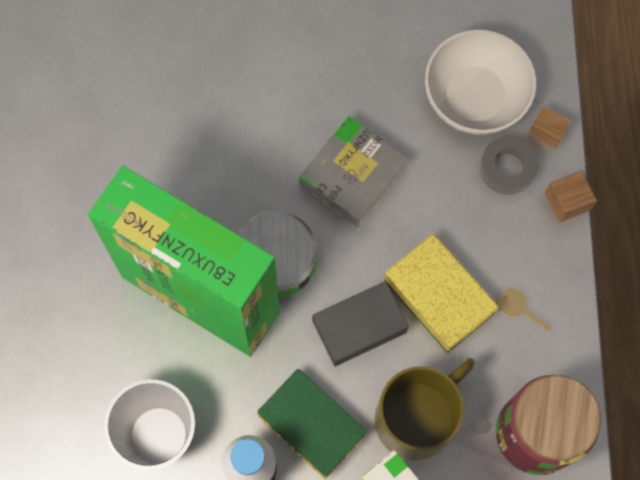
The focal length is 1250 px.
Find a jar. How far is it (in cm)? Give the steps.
Position in the image: (548, 424)
Endpoints: (517, 393), (581, 457)
Span in the image = √((581 − 517)² + (457 − 393)²) = 91 px
Physical span ≈ 8.2 cm
Depth = focal length × physical span ÷ span in the image = 1250 × 8.2 ÷ 91 = 112.6 cm
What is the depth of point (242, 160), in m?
1.321
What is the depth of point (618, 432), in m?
2.178
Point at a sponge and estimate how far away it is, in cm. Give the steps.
Position in the image: (440, 292)
Endpoints: (407, 254), (473, 330)
Span in the image = √((473 − 407)² + (330 − 254)²) = 101 px
Physical span ≈ 10.1 cm
Depth = focal length × physical span ÷ span in the image = 1250 × 10.1 ÷ 101 = 125.0 cm
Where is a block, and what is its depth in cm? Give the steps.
Position in the image: (360, 323)
Endpoints: (322, 341), (397, 306)
Span in the image = √((397 − 322)² + (341 − 306)²) = 83 px
Physical span ≈ 8.3 cm
Depth = focal length × physical span ÷ span in the image = 1250 × 8.3 ÷ 83 = 125.0 cm
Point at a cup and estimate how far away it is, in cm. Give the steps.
Position in the image: (149, 424)
Endpoints: (117, 456), (181, 392)
Span in the image = √((181 − 117)² + (456 − 392)²) = 91 px
Physical span ≈ 8.3 cm
Depth = focal length × physical span ÷ span in the image = 1250 × 8.3 ÷ 91 = 114.0 cm
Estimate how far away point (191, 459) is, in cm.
123.2
